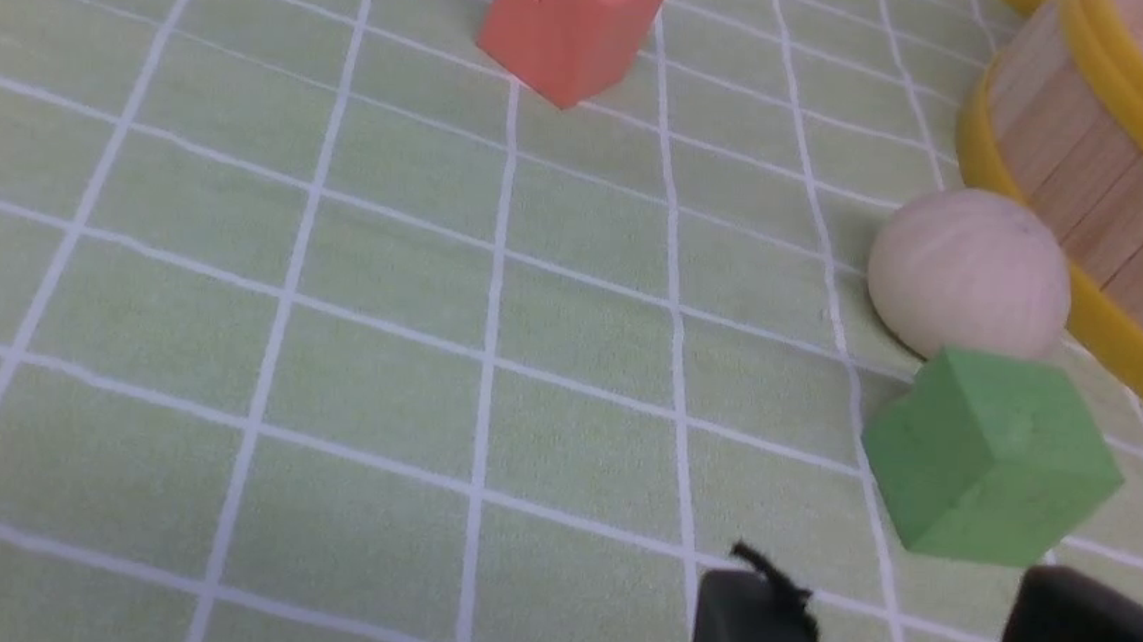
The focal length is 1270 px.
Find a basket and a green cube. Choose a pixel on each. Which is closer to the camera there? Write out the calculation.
Basket: pixel (1131, 110), depth ≈ 35.3 cm
Green cube: pixel (993, 461), depth ≈ 26.8 cm
Comparison: 26.8 < 35.3
Closer: green cube
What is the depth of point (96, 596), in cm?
21.8
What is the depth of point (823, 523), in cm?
28.7
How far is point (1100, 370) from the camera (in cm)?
36.7
